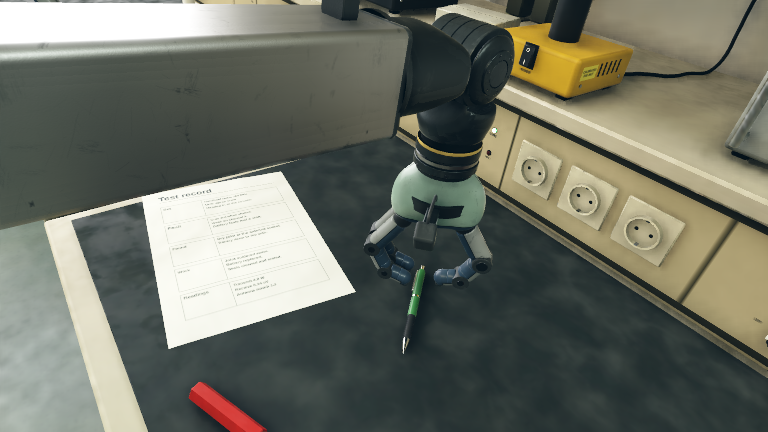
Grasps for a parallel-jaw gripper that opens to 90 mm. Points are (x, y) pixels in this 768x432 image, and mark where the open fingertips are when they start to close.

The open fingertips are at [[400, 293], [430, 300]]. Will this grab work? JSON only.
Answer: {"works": true}

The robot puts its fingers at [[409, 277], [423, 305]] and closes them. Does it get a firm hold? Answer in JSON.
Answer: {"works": false, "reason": "slips"}

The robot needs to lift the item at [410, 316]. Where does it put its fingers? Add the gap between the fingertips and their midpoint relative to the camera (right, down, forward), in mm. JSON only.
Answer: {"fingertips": [[400, 303], [426, 309]], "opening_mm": 31, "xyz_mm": [35, 108, 539]}

